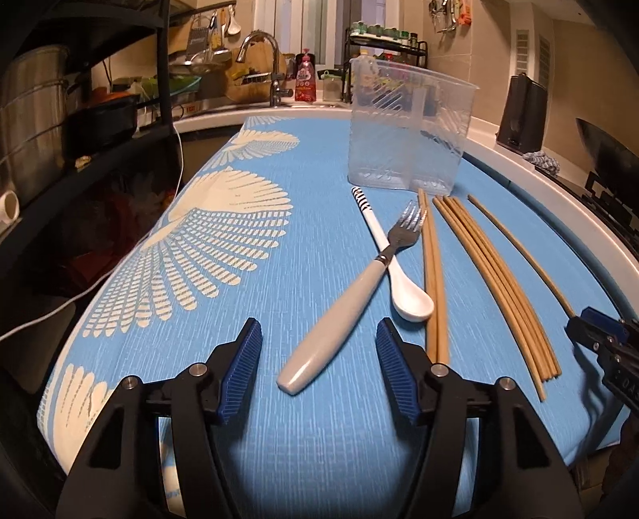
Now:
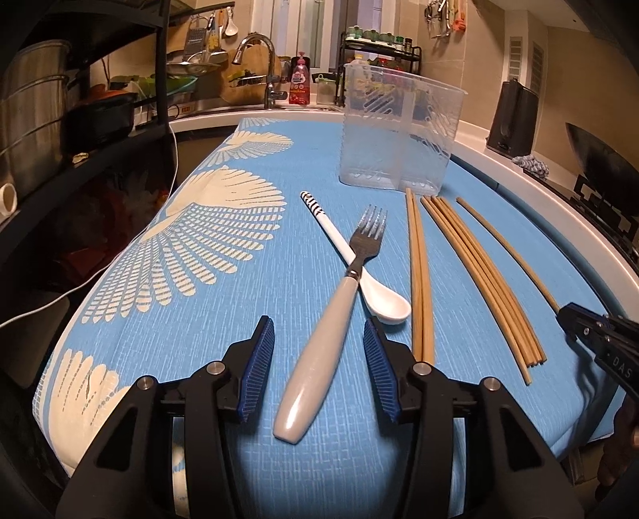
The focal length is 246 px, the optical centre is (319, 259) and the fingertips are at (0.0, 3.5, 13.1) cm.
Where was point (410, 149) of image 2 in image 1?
[421, 147]
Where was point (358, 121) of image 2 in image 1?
[366, 118]
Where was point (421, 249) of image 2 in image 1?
[434, 255]
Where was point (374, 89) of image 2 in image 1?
[382, 85]
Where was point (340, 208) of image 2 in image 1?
[349, 210]
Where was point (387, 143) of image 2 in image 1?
[397, 141]
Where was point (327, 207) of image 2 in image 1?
[335, 210]
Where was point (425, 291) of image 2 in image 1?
[440, 299]
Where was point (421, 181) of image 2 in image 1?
[432, 180]
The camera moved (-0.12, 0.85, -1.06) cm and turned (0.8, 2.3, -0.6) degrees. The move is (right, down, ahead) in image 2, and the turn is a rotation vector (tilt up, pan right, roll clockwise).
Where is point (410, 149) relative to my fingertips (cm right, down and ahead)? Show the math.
In image 1: (421, 147)
Lens distortion: too large to triangulate
Depth: about 26.9 cm
Right of the camera: about 11.3 cm
Down from the camera: about -13.6 cm
From the fingertips = (right, down, depth) - fingertips = (11.3, -13.6, 26.9) - (0.0, 3.5, 13.1) = (11.3, -17.1, 13.8) cm
Between the fingers? no
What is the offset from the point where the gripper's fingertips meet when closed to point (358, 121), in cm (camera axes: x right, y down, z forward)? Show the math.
In image 1: (366, 118)
Lens distortion: too large to triangulate
Depth: about 25.4 cm
Right of the camera: about 4.6 cm
Down from the camera: about -16.2 cm
From the fingertips = (right, down, depth) - fingertips = (4.6, -16.2, 25.4) - (0.0, 3.5, 13.1) = (4.6, -19.7, 12.3) cm
Between the fingers? no
